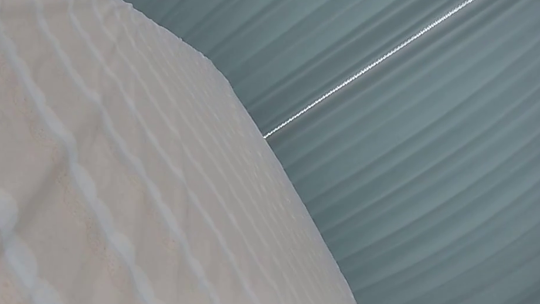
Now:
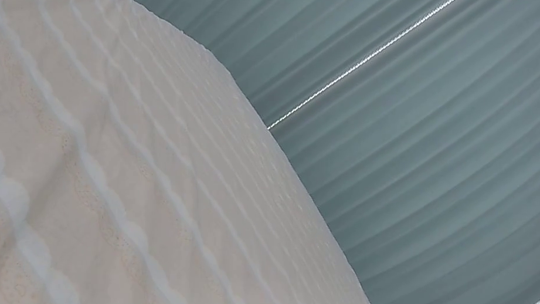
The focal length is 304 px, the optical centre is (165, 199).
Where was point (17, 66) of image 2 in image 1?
[12, 75]
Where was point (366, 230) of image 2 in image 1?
[359, 241]
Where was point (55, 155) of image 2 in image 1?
[46, 166]
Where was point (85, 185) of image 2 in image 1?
[74, 196]
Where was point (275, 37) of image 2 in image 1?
[274, 46]
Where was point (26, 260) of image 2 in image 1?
[14, 269]
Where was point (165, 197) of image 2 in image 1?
[155, 208]
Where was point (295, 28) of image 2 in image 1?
[294, 38]
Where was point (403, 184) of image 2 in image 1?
[397, 195]
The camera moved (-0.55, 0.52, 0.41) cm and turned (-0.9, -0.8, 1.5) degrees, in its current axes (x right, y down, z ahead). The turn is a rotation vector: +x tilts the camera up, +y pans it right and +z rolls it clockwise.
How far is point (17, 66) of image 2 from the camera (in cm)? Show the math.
Same point in image 1: (12, 75)
Lens distortion: too large to triangulate
Depth ≈ 20.6 cm
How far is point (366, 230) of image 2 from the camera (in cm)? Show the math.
Same point in image 1: (359, 241)
Lens distortion: too large to triangulate
Depth ≈ 141.3 cm
